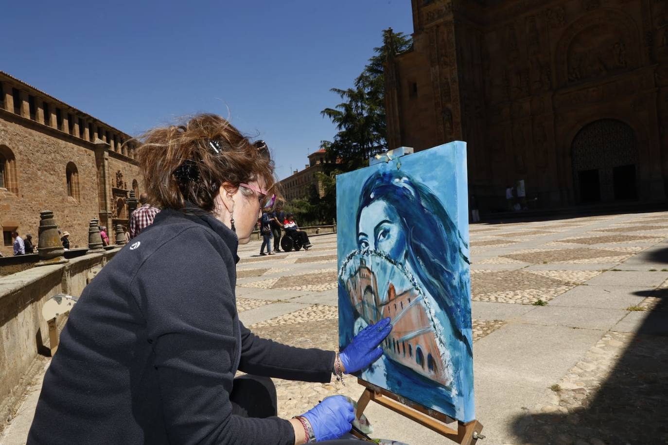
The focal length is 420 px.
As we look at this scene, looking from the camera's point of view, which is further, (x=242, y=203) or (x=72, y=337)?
(x=242, y=203)

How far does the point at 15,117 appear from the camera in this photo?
24.3 meters

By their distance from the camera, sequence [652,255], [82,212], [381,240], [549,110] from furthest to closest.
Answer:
[82,212] > [549,110] > [652,255] > [381,240]

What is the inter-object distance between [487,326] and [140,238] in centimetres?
333

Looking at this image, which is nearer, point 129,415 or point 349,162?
point 129,415

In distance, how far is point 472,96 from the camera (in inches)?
1040

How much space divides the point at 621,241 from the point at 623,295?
17.9ft

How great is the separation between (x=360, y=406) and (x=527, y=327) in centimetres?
217

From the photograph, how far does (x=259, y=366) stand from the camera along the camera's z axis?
1.88 meters

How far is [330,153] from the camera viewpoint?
34438 mm

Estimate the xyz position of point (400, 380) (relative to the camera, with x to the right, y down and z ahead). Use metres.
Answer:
(0.31, 0.74, 1.95)

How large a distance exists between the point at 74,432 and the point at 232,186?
848mm

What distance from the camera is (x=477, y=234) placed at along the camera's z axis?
1441 centimetres

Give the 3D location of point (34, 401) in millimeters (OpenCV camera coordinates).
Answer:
(-2170, 1301, 3033)

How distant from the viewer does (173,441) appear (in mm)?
1102

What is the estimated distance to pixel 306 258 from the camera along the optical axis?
1123 centimetres

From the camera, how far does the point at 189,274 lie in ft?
3.66

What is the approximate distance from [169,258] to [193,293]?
12 centimetres

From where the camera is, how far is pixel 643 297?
4242 mm

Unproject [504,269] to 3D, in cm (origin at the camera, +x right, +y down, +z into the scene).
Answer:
(273, 75, 671)

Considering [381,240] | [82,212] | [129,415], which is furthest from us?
[82,212]

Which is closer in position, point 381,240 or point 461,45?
point 381,240

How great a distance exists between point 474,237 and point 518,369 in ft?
35.8
